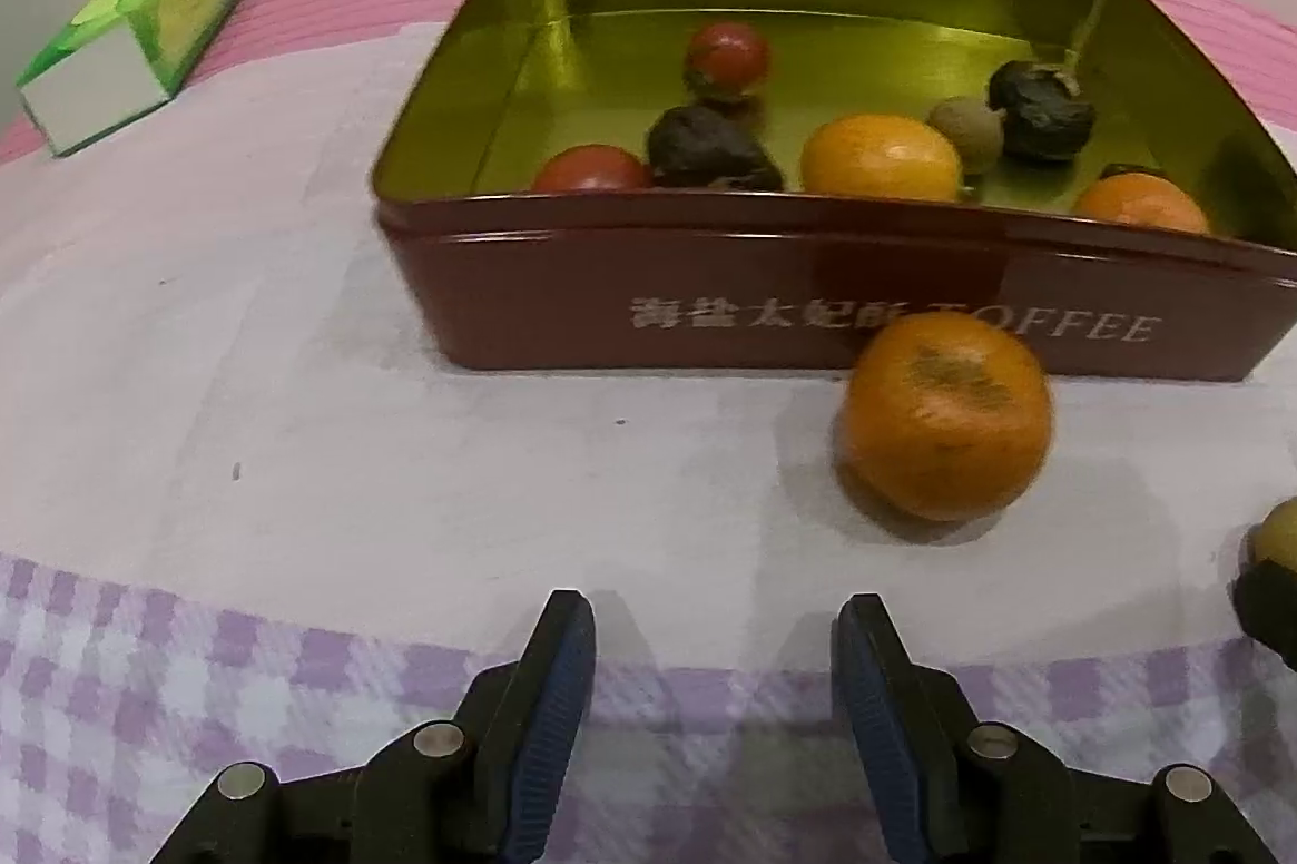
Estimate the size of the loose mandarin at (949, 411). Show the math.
True size ~ 4.1 cm
Edge pixels: (921, 520), (975, 315)
Apparent size = sqrt((975 - 921)**2 + (520 - 315)**2) = 212 px
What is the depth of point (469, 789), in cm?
7.1
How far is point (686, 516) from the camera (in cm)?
13.6
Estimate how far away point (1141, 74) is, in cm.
19.6
